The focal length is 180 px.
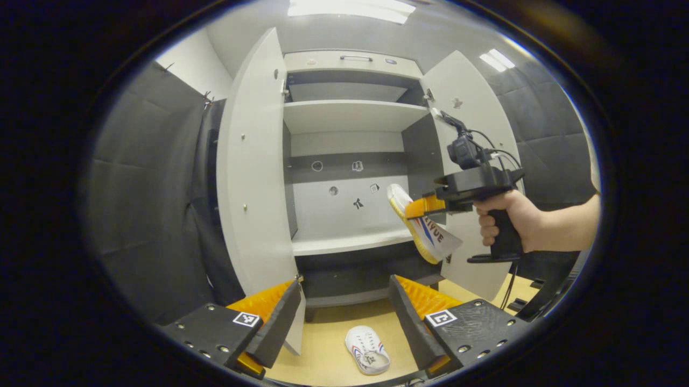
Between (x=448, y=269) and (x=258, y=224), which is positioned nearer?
(x=258, y=224)

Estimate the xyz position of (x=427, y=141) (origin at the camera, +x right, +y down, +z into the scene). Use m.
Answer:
(0.297, -0.222, 0.541)

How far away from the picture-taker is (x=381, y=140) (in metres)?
0.69

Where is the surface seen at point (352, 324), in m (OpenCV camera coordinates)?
(0.026, 0.465, 0.397)

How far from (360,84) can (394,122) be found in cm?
23.1

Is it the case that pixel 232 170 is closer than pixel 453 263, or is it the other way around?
pixel 232 170

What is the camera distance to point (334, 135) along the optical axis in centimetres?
65.3

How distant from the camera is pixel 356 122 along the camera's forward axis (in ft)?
1.93

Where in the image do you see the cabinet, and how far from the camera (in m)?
[350,115], 0.529 m

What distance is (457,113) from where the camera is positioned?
36.0cm

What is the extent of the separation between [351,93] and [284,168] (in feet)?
1.56

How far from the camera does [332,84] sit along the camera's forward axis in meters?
0.55

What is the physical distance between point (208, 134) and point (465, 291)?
1.65m

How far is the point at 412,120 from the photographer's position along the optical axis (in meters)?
0.57

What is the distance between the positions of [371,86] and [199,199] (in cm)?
111.6

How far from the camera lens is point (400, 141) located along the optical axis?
700mm

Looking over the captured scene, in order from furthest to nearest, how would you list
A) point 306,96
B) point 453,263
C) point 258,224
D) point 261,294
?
point 306,96, point 453,263, point 258,224, point 261,294

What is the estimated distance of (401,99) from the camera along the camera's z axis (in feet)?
2.09
